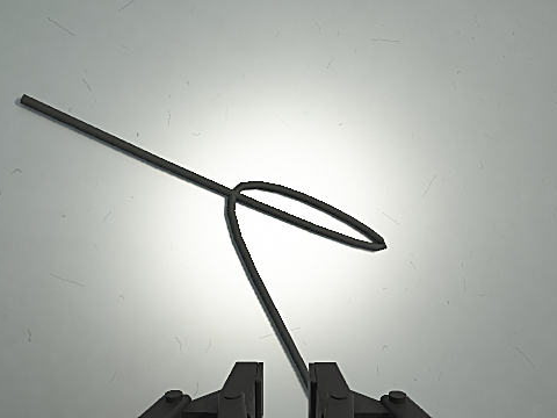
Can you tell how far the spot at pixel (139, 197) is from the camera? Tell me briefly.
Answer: 22.8 centimetres or so.
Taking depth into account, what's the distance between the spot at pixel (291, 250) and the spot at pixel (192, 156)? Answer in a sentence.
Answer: They're about 7.0 centimetres apart.
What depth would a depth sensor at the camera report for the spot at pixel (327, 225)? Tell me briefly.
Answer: Depth: 26.7 centimetres.
